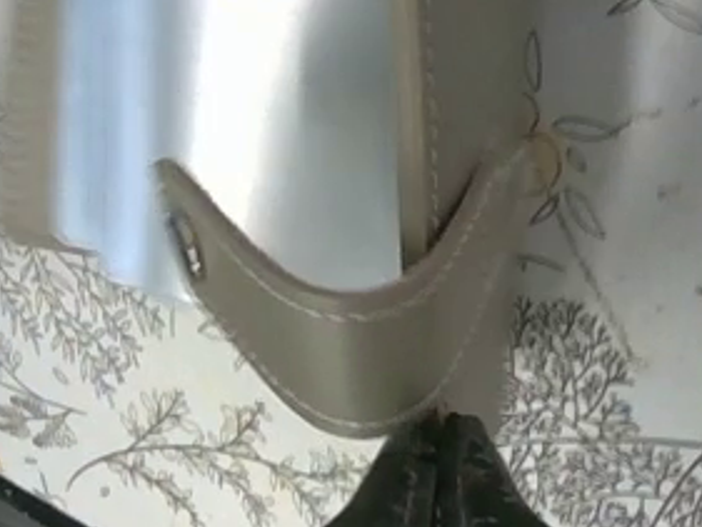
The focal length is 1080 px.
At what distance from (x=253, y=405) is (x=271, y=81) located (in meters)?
0.090

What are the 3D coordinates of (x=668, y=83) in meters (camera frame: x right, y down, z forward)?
(0.051, -0.029, 0.171)

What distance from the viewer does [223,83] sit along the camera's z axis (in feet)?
0.643

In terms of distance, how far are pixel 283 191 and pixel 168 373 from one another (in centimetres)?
8.9

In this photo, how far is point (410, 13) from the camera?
0.131m

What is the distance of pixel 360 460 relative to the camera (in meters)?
0.237

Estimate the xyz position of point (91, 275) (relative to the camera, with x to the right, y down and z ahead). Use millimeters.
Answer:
(-63, 3, 273)

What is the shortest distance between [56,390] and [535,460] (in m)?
0.144

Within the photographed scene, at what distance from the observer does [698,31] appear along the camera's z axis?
16.6 centimetres

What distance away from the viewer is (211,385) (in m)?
0.259

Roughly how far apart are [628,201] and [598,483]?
0.056m

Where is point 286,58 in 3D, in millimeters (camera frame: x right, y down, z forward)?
(-11, -35, 187)

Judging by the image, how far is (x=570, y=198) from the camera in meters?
0.188

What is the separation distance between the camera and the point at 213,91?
0.647ft

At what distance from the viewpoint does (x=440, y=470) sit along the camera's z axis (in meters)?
0.122

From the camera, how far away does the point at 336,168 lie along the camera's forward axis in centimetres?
18.5
